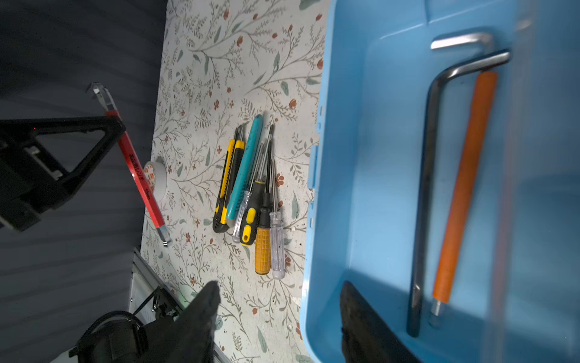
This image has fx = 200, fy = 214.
Is the x-value of the dark hex key at <423, 188> larger than that of the teal cutter at <245, 169> in the image?
yes
Which of the gripper's sides, left or right, faces away from the yellow-black knife at <225, 182> from the wrist camera's view?
right
If the gripper's shell got scuffed by the yellow-black knife at <225, 182>, which side, right or left in the camera's view, would the scuff most likely be on?
left
If arms enter from the left and right edges of the photo and the nearer arm always does the grasp, should the right arm take the dark hex key at <423, 188>?
yes
On the horizontal interval spanning the centers of the red-sleeved hex key at <138, 175> and the teal cutter at <245, 169>, which end, right or left, is the teal cutter at <245, 169> at?
right
